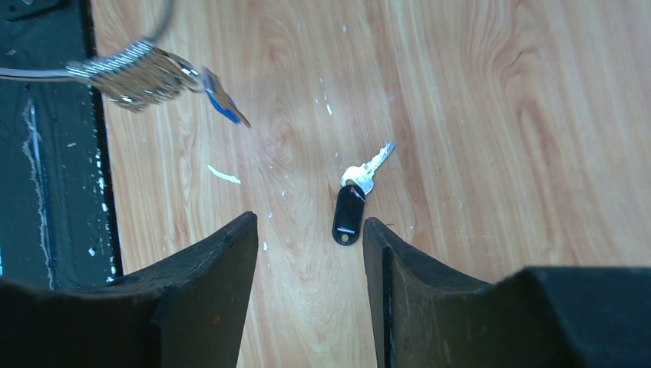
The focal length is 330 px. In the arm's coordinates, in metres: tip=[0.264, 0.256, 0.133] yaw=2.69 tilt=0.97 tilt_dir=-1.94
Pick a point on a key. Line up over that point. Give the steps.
Key: pixel (358, 174)
Spot straight below the gripper: (333, 217)
Offset right in the image ≈ 0.019 m
Offset up in the image ≈ 0.035 m
Image right, in the arm's axes = (cos(yaw), sin(yaw)) = (cos(2.69), sin(2.69)) = (-0.900, 0.436)
Image up, in the arm's axes = (-sin(yaw), cos(yaw)) = (-0.436, -0.900)
Move = offset right × image right + offset up × image up = 0.019 × (-0.900, 0.436) + 0.035 × (-0.436, -0.900) = (-0.032, -0.023) m
Goal = tip + move = (0.264, 0.256) + (-0.032, -0.023) = (0.232, 0.233) m
Length of the move = √((-0.032)² + (-0.023)²) = 0.039 m
Lined up before the move (within 0.02 m)? 0.039 ≥ 0.02, so no
